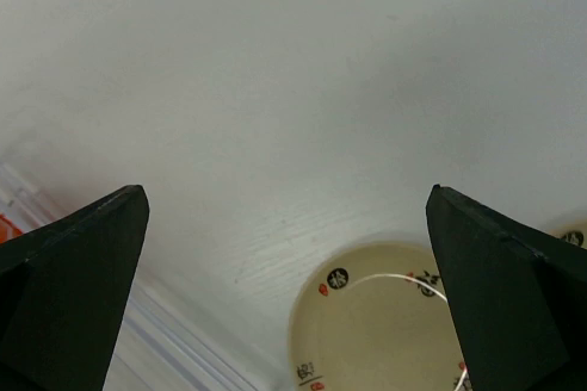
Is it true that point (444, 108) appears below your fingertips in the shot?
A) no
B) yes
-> A
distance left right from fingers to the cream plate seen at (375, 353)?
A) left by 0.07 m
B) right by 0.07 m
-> B
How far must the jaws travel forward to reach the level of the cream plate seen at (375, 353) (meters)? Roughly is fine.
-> 0.02 m.
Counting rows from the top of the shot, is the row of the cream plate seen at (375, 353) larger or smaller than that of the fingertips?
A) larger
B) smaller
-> A
